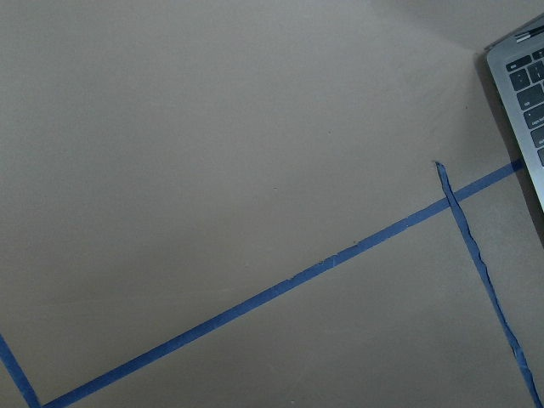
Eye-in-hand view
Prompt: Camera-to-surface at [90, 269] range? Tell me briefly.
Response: I'd estimate 32.9cm.

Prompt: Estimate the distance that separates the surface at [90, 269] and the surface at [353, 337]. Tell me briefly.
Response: 23.6cm or so.

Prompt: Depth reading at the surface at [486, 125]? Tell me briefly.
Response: About 36.7cm from the camera.

